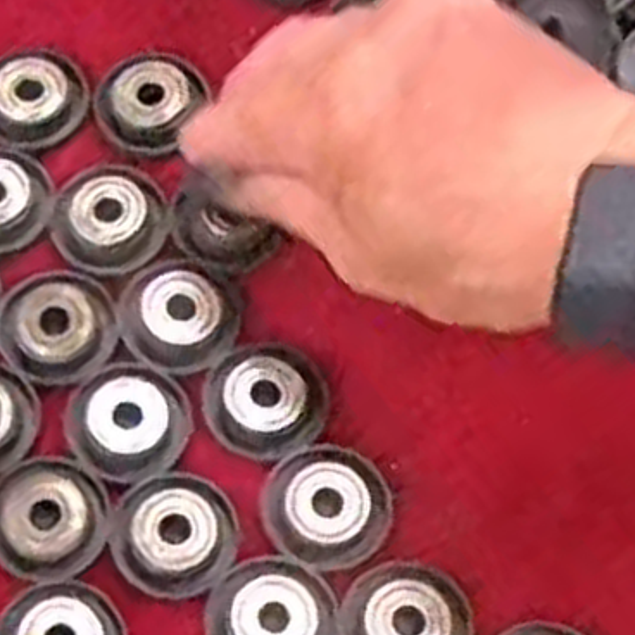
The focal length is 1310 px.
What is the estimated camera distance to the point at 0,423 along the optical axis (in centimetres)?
34.1

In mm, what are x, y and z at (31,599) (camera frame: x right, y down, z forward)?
(-72, 71, 322)

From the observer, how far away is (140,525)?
0.334 meters

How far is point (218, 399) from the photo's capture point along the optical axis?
1.159ft

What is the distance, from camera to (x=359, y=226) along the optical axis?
30.4 centimetres

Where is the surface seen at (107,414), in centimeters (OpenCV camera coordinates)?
(-5.5, 2.6, 34.4)

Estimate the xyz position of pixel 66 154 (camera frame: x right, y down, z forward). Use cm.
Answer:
(-7.3, -4.7, 38.3)

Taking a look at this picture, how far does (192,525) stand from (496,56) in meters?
0.134

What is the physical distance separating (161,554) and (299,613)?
1.51 inches

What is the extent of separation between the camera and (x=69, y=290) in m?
0.359

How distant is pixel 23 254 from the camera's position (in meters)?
0.367

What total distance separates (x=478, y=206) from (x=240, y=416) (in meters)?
0.096

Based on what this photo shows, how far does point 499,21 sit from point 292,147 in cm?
5.2

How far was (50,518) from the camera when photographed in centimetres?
33.2

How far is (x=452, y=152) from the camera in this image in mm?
287

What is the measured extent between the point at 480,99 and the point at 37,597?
0.159 m

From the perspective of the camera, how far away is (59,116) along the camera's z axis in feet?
1.272
